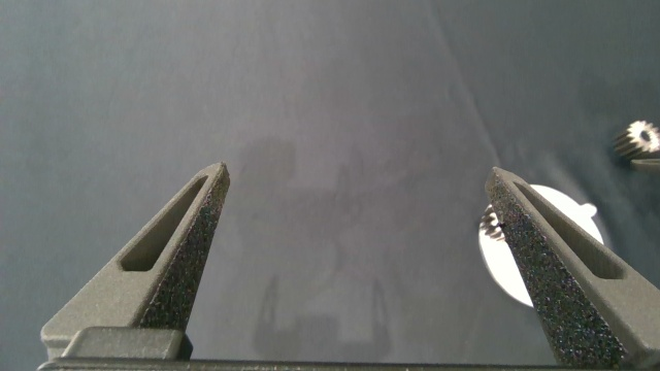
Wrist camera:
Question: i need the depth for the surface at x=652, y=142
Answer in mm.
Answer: 406 mm

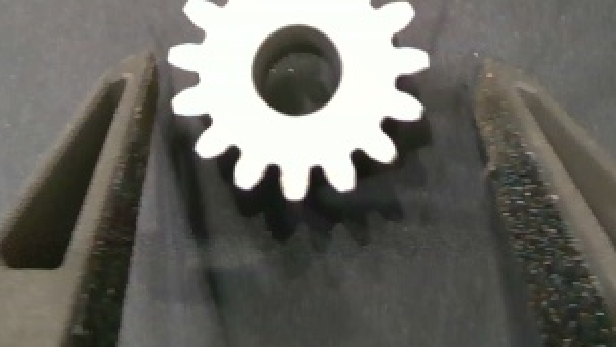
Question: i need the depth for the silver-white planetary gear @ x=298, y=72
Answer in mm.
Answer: 130 mm

